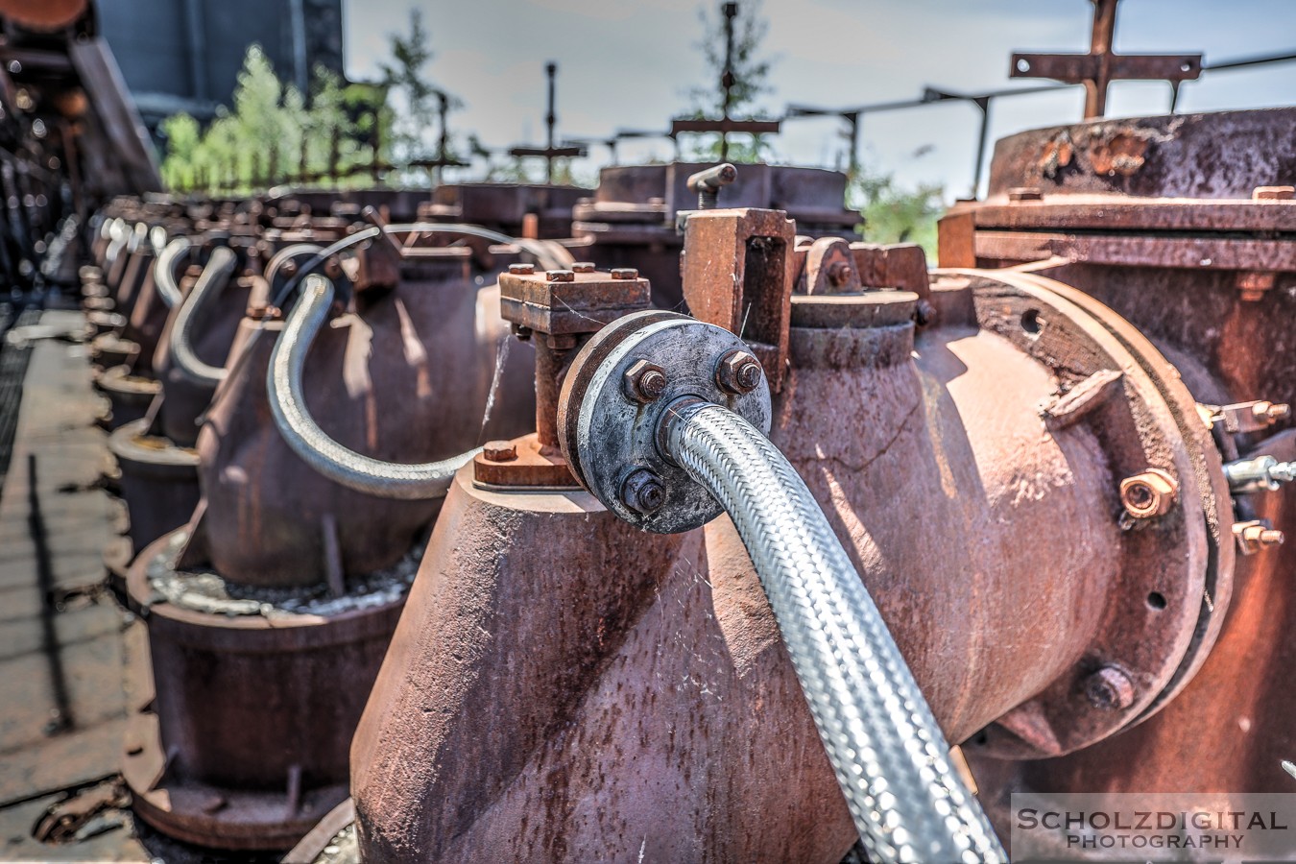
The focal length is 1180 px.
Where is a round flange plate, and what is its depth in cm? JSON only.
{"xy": [634, 422], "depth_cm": 95.2}
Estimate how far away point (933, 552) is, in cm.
113.7
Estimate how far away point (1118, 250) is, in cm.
137.8
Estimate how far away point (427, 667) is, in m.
1.069
